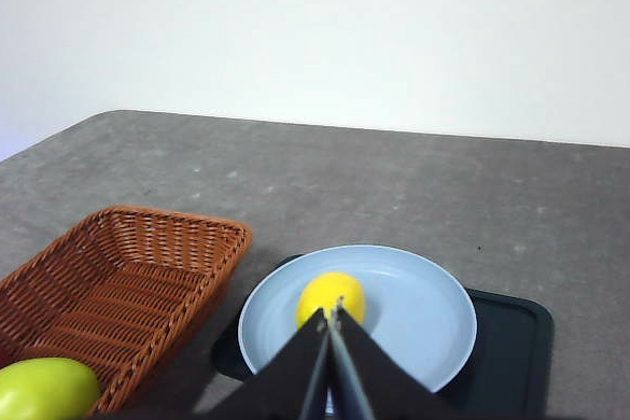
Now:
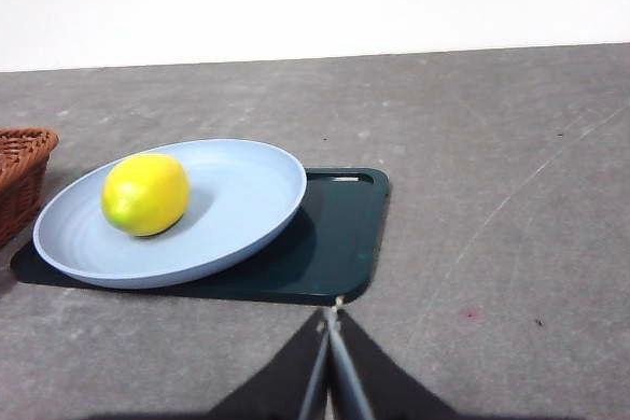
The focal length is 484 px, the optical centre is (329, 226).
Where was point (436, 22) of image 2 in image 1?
[597, 117]
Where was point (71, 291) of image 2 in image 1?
hidden
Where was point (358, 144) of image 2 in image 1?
[514, 261]
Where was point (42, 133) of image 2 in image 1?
[240, 229]
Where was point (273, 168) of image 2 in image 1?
[438, 290]
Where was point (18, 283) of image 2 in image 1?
[217, 374]
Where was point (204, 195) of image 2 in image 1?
[373, 306]
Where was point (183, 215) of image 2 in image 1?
hidden
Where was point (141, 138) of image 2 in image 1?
[304, 217]
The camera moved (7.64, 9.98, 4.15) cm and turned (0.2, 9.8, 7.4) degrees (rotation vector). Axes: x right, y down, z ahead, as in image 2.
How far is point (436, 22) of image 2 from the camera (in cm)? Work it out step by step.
In image 1: (597, 117)
Lens distortion: small
Without the rotation = (597, 117) rotated by (-0.2, -9.8, -7.4) degrees = (483, 100)
Shift in y = 100 - 22 = 78 px
Pixels from centre = 100 - 226 = -126 px
Depth = (focal length * move down - pixels from centre * move ahead) / shift = (484 * 9.98 - (-126) * 4.15) / 78 = (4830.32 - (-522.9)) / 78 = 5353.22 / 78 = 68.6 cm
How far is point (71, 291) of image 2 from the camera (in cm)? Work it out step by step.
In image 1: hidden, so can't triangulate
Estimated depth: about 33.6 cm
